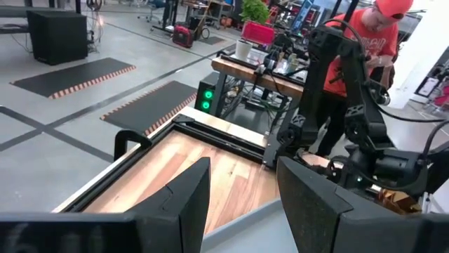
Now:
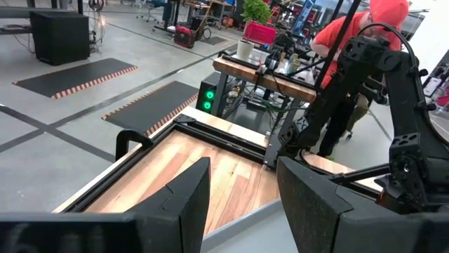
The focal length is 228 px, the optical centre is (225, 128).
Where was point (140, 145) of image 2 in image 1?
[139, 145]
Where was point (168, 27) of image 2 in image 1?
[167, 27]
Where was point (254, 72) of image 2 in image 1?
[252, 71]
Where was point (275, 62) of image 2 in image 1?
[273, 62]
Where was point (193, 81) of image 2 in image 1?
[192, 81]
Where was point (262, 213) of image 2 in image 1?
[261, 213]
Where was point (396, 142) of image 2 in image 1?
moved
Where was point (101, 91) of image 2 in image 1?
[99, 90]
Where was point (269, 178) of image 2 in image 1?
[268, 178]
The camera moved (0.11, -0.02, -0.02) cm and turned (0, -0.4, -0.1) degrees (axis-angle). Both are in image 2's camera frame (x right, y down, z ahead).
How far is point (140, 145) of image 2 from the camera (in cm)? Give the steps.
In image 1: (139, 145)
Lens distortion: small
With the camera's turn undone = (139, 145) rotated by (0, 0.4, 0.1) degrees = (141, 145)
Shift in x = 141 - 140 = 1 px, too small to triangulate
Depth ≈ 60.8 cm
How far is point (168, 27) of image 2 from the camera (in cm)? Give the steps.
In image 1: (167, 27)
Lens distortion: small
With the camera's turn undone = (167, 27) rotated by (0, 0.4, 0.1) degrees = (169, 27)
Shift in x = 169 - 168 = 1 px, too small to triangulate
Depth ≈ 548.2 cm
